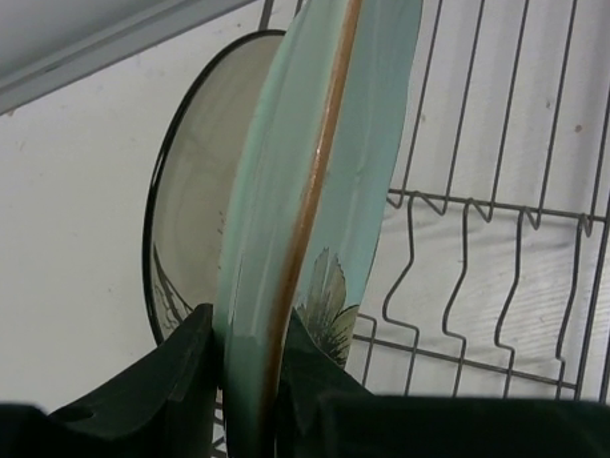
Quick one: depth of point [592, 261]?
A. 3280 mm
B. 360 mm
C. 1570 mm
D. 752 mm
B

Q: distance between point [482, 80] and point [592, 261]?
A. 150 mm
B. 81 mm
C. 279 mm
A

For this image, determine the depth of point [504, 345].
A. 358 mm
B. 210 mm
A

